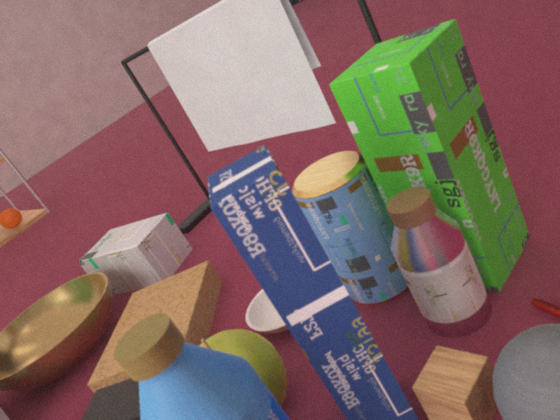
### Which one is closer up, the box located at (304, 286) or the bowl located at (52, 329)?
the box

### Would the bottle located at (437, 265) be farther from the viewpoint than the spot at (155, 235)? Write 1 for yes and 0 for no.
0

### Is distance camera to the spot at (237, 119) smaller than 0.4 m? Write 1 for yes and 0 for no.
0

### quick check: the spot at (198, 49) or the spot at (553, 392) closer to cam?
the spot at (553, 392)

